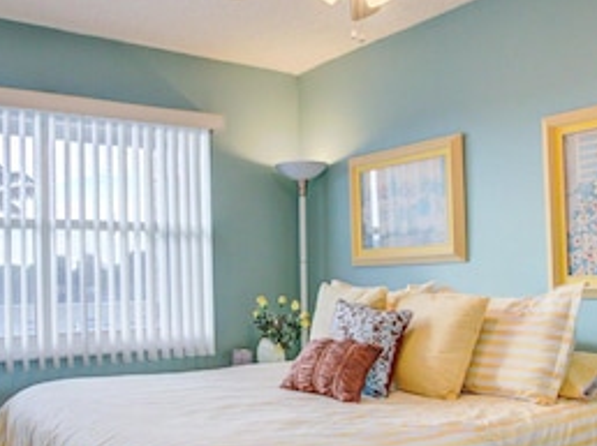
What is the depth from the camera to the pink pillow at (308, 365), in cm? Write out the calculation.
Opposite edges: (317, 339), (300, 392)
Real size across the line of sight ≈ 23.2 cm
Size in pixels = √((317 − 300)² + (392 − 339)²) = 56 px
Focal length ≈ 660 px
Depth = focal length × real size ÷ size in pixels = 660 × 23.2 ÷ 56 = 273.4 cm
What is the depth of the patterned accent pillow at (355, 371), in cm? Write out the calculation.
Opposite edges: (354, 340), (354, 402)
Real size across the line of sight ≈ 24.0 cm
Size in pixels = 402 − 340 = 62 px
Depth = focal length × real size ÷ size in pixels = 660 × 24.0 ÷ 62 = 255.5 cm
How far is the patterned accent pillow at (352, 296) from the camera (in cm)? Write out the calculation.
Opposite edges: (314, 306), (385, 306)
Real size across the line of sight ≈ 34.5 cm
Size in pixels = 385 − 314 = 71 px
Depth = focal length × real size ÷ size in pixels = 660 × 34.5 ÷ 71 = 320.7 cm
